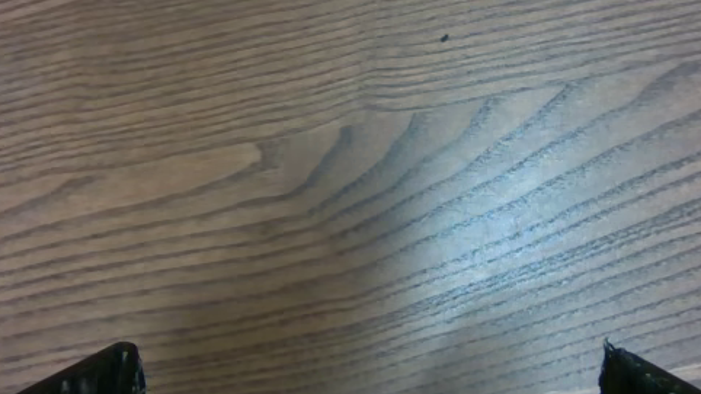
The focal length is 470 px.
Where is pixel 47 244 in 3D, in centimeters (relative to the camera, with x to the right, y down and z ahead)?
(-13.0, 2.1, 20.9)

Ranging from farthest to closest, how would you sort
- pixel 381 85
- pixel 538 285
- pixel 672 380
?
pixel 381 85, pixel 538 285, pixel 672 380

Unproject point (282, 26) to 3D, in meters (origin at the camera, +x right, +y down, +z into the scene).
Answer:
(-0.030, -0.075, 0.212)

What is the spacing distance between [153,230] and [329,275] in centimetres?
7.8

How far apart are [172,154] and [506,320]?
0.156 meters

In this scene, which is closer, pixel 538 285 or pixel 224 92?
pixel 538 285

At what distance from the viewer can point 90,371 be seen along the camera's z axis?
81 mm

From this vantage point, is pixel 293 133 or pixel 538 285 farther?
pixel 293 133

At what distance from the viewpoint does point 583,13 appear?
0.645ft

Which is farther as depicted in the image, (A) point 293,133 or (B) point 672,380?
(A) point 293,133

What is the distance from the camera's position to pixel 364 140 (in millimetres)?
200

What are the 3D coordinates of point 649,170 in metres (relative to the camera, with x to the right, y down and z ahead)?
(0.121, -0.011, 0.184)

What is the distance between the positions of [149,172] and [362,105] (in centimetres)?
9.7

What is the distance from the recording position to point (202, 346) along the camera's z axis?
19.5cm

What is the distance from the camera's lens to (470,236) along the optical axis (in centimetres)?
18.8

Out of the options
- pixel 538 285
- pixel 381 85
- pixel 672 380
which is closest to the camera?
pixel 672 380

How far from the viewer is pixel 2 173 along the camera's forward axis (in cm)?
21.7

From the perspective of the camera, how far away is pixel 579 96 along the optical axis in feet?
0.629

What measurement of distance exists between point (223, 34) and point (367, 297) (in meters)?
0.132

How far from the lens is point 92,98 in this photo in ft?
0.714

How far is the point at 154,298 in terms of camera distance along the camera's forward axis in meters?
0.200

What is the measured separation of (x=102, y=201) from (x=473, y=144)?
160 millimetres

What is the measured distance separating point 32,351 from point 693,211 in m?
0.277
